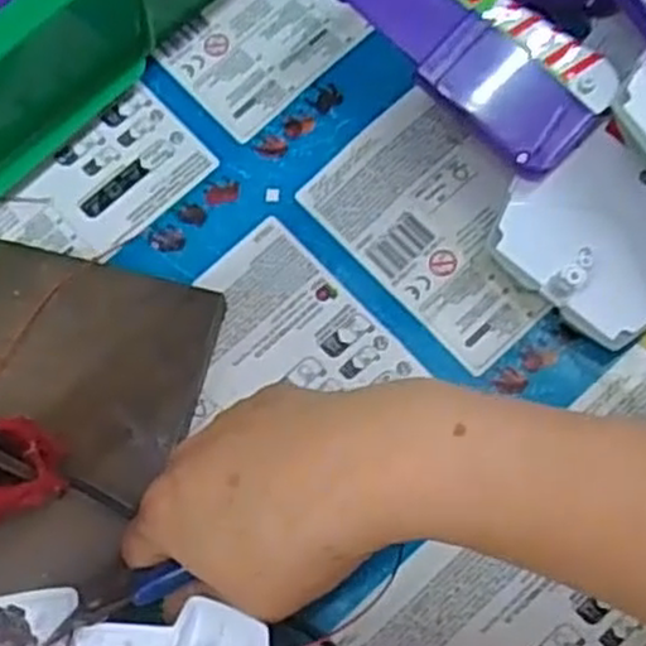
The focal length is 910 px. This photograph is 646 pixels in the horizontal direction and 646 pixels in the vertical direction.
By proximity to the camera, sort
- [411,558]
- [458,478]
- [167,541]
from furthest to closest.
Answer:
[411,558] → [167,541] → [458,478]

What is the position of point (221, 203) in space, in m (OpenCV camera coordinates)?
(-0.043, -0.051, 0.390)

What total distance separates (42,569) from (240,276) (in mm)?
141

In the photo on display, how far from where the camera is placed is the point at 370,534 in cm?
25.5

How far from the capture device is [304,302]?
0.377 meters

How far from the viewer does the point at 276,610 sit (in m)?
0.279

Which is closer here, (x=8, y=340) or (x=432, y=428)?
(x=432, y=428)

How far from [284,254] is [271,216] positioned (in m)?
0.018

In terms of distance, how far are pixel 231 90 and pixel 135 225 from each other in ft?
0.242

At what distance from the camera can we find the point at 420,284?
1.233ft

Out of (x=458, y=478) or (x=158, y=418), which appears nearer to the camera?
(x=458, y=478)

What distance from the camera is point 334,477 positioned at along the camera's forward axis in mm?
256

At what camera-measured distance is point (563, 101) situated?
35.3cm

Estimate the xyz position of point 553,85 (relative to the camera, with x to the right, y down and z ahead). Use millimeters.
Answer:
(86, -89, 353)

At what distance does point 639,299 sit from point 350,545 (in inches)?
6.50

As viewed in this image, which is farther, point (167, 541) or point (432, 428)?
point (167, 541)

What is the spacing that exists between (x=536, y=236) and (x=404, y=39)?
9.1 centimetres

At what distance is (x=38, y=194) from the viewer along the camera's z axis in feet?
1.278

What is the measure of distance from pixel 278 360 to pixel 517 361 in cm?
9.6

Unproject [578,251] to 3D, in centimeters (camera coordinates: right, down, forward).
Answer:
(9.8, -2.7, 35.7)

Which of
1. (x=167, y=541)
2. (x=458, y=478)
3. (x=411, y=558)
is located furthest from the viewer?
(x=411, y=558)

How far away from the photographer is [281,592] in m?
0.274

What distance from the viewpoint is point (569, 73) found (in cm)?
35.6
